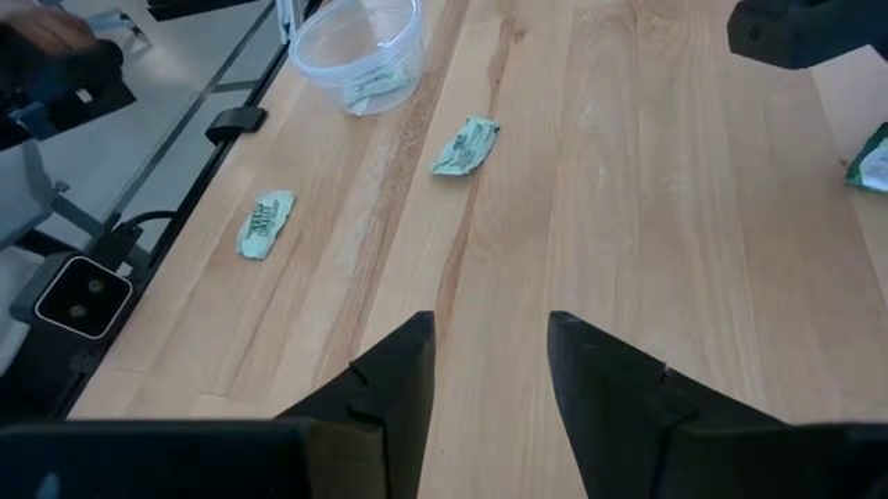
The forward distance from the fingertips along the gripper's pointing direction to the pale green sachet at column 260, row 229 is 20.1 cm.
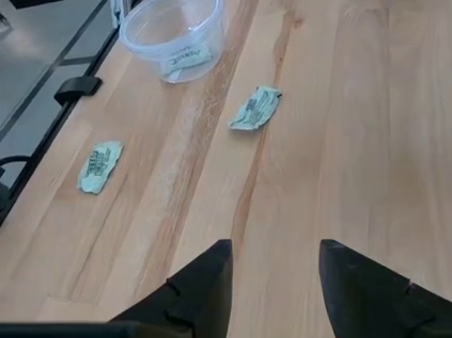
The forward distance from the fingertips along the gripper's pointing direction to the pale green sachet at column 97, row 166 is 20.4 cm.
